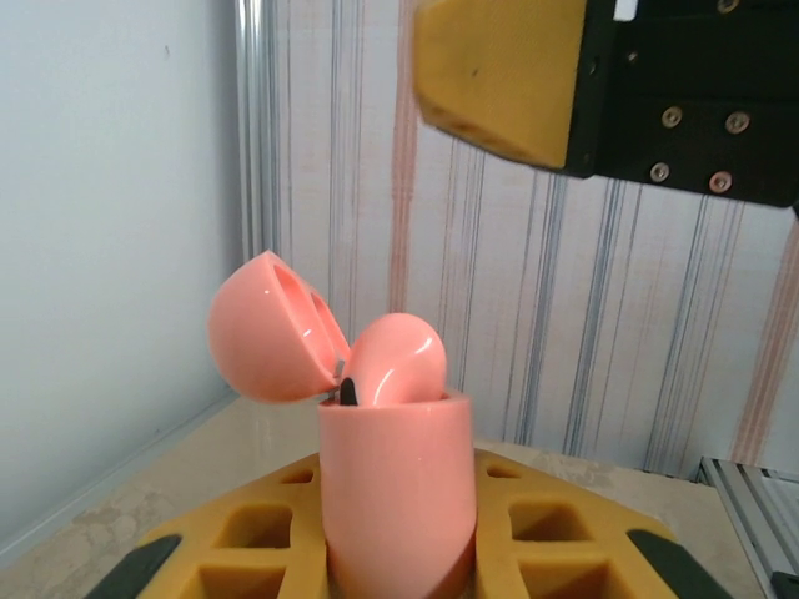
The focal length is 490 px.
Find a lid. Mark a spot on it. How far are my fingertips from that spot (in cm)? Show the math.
Where the fingertips would meet: pixel (405, 480), depth ≈ 9.3 cm
Lid: pixel (276, 337), depth ≈ 7.8 cm
Forward = object depth - fingertip depth = 7.8 - 9.3 = -1.5 cm
Right of the fingertips ≈ -2.1 cm
Down from the fingertips ≈ -2.8 cm
Total distance = √(forward² + right² + down²) = √((-1.5)² + (-2.1)² + (-2.8)²) = 3.8 cm
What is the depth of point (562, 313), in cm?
72.2
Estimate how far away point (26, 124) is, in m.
0.53
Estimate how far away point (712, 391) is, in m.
0.68
